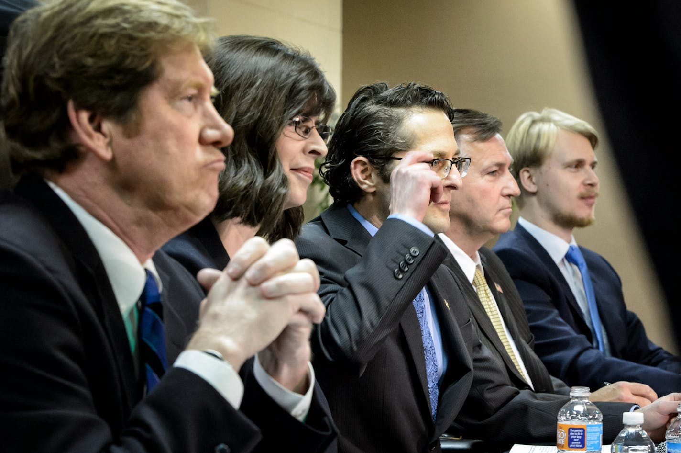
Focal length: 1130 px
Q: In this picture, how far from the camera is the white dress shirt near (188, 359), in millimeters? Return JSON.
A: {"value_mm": 1108}
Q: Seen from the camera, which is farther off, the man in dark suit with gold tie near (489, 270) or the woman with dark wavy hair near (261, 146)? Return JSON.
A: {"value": "man in dark suit with gold tie"}
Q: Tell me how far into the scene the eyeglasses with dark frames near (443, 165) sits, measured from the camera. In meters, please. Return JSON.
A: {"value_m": 2.021}
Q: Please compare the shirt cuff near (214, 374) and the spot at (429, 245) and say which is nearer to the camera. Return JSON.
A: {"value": "shirt cuff near (214, 374)"}
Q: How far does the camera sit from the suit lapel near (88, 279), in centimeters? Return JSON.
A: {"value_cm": 114.4}
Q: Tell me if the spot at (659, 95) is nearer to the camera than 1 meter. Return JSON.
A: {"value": true}
